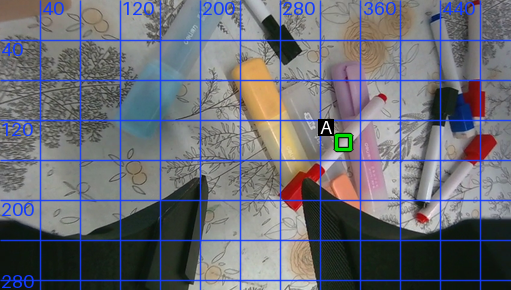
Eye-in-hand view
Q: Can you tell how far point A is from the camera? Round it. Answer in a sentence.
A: The camera is separated from point A by 7 inches.
